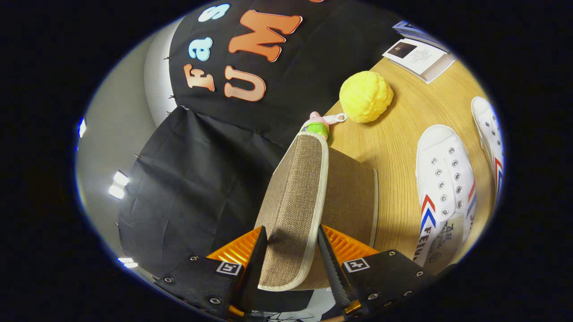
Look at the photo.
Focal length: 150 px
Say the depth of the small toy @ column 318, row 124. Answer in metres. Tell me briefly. 0.545 m or so.
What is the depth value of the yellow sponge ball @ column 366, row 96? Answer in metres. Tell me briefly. Maybe 0.258 m.
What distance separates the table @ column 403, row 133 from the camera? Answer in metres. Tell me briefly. It's about 0.229 m away.
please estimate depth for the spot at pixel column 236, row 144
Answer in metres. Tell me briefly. It's 1.161 m away.
